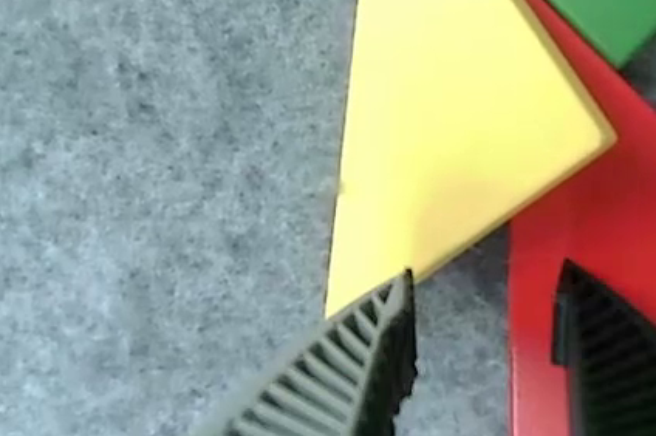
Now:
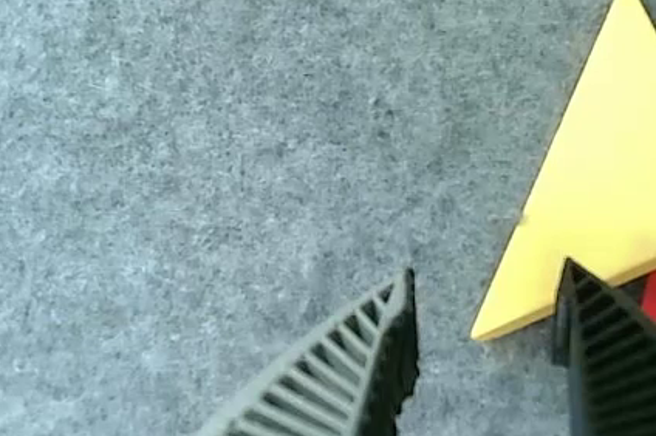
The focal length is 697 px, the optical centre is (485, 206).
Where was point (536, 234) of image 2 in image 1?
[362, 204]
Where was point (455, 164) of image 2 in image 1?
[247, 126]
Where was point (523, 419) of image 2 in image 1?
[415, 402]
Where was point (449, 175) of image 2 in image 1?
[244, 142]
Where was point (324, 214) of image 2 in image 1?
[111, 226]
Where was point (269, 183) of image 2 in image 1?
[31, 203]
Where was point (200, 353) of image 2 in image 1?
[34, 419]
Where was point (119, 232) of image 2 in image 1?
out of view
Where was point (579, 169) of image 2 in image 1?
[391, 111]
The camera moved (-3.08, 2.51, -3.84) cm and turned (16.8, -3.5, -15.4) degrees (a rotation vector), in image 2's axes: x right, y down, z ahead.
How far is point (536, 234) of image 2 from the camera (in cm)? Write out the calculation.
Same point in image 1: (362, 204)
Lens distortion: small
With the camera's turn undone = (362, 204) rotated by (-16.8, 3.5, 15.4) degrees = (379, 382)
Parallax in x = 379 - 536 = -157 px
Pixels from centre = 379 - 485 = -106 px
Depth = (focal length * move right - pixels from centre * move ahead) / parallax = (697 * (-3.08) - (-106) * (-3.84)) / (-157) = (-2146.76 - 407.04) / (-157) = -2553.8 / (-157) = 16.3 cm
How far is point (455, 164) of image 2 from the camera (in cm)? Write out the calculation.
Same point in image 1: (247, 126)
Lens distortion: small
With the camera's turn undone = (247, 126) rotated by (-16.8, 3.5, 15.4) degrees = (296, 275)
Parallax in x = 296 - 455 = -159 px
Pixels from centre = 296 - 485 = -189 px
Depth = (focal length * move right - pixels from centre * move ahead) / parallax = (697 * (-3.08) - (-189) * (-3.84)) / (-159) = (-2146.76 - 725.76) / (-159) = -2872.52 / (-159) = 18.1 cm
